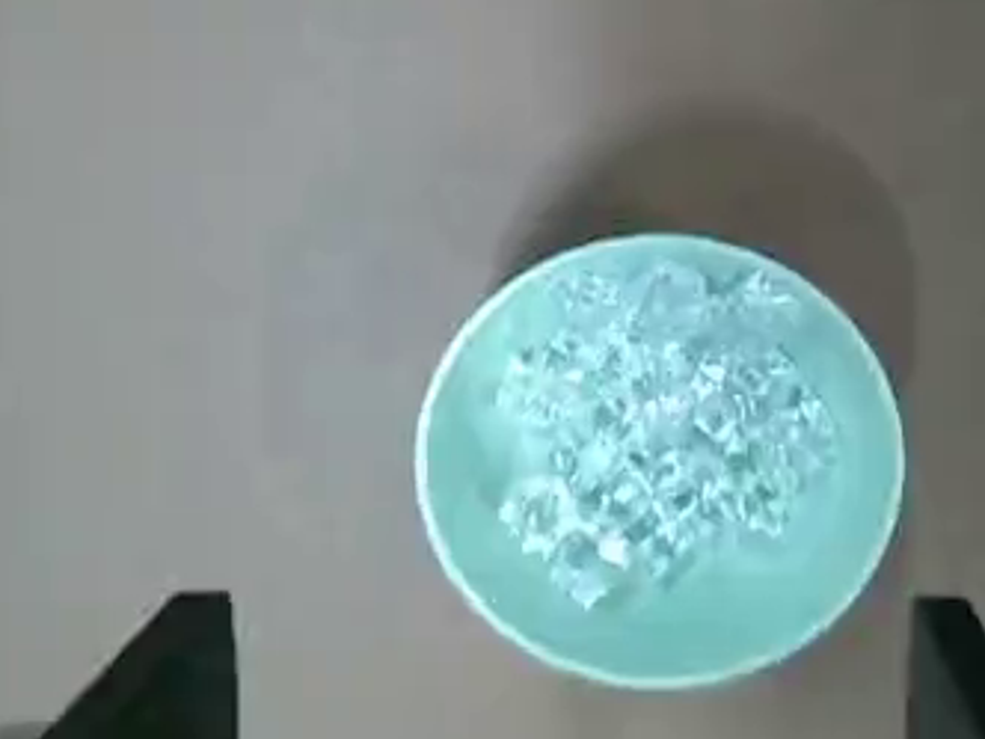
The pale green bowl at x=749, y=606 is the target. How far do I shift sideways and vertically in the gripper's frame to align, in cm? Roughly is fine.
Right: 4 cm, down: 8 cm

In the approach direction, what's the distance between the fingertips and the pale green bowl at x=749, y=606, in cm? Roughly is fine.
Approx. 18 cm

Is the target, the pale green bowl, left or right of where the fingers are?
Right

